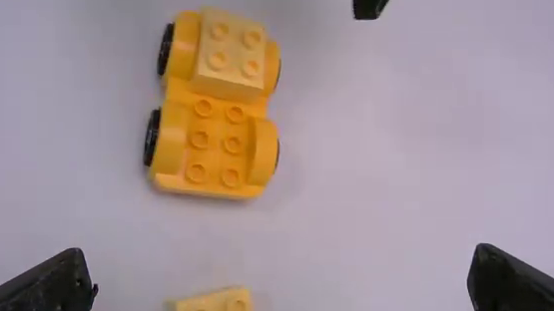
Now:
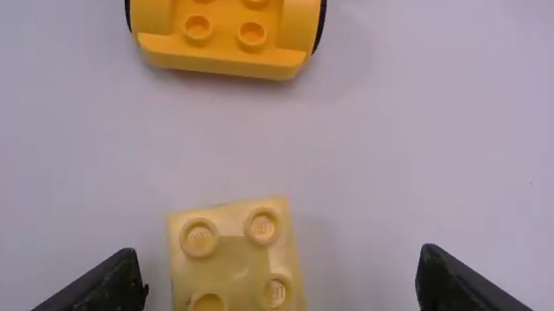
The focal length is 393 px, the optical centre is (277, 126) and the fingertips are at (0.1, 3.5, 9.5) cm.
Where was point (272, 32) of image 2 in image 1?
[243, 173]
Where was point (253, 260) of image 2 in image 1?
out of view
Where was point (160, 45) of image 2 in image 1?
[170, 182]
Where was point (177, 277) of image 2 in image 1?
out of view
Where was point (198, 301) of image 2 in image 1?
out of view
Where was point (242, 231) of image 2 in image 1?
out of view
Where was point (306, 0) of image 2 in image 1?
[268, 155]
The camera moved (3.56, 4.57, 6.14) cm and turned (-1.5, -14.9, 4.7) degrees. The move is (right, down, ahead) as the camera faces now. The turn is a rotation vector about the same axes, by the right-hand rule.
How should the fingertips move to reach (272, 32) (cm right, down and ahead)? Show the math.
Same point in image 1: (243, 173)
Lens distortion: small
With the camera's turn undone = (243, 173) rotated by (1.5, 14.9, -4.7) degrees = (349, 161)
Disparity in y = 161 - 32 = 129 px
Pixels from centre = 161 - 126 = 35 px
Depth = (focal length * move down - pixels from centre * move ahead) / disparity = (393 * 4.57 - 35 * 6.14) / 129 = (1796.01 - 214.9) / 129 = 1581.11 / 129 = 12.3 cm
Right of the camera = (x - centre x) * depth / focal length = (272 - 277) * 12.3 / 393 = -0.2 cm
Down from the camera = (y - centre y) * depth / focal length = (32 - 126) * 12.3 / 393 = -2.9 cm
Offset = (right, down, depth) - fingertips = (-0.2, -2.9, 12.3) - (0.1, 3.5, 9.5) = (-0.3, -6.4, 2.8) cm
Between the fingers? no
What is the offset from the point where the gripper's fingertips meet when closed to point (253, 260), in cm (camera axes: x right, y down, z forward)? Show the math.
Same point in image 1: out of view, so can't triangulate
Estimated depth: about 9.9 cm
Right of the camera = (x - centre x) * depth / focal length = (253 - 277) * 9.9 / 393 = -0.6 cm
Down from the camera = (y - centre y) * depth / focal length = (260 - 126) * 9.9 / 393 = 3.4 cm
Offset = (right, down, depth) - fingertips = (-0.6, 3.4, 9.9) - (0.1, 3.5, 9.5) = (-0.7, -0.1, 0.4) cm
Between the fingers? yes
